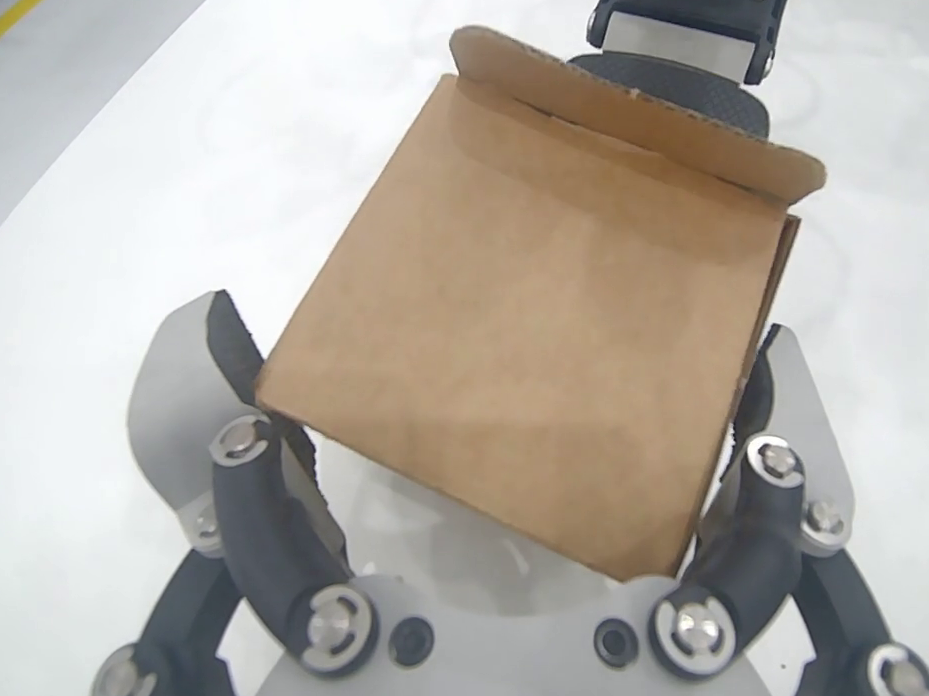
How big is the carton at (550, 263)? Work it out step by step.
Physical span ≈ 8.3 cm
Endpoints: (459, 498), (620, 87)
Apparent span = √((620 − 459)² + (498 − 87)²) = 441 px
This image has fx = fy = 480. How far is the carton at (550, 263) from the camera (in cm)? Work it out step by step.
Depth = focal length × physical span ÷ apparent span = 480 × 8.3 ÷ 441 = 9.0 cm
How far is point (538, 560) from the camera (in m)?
0.145
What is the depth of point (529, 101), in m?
0.109
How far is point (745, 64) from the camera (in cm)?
13.1
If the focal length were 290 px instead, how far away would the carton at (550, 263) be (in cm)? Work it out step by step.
Depth = focal length × physical span ÷ apparent span = 290 × 8.3 ÷ 441 = 5.5 cm
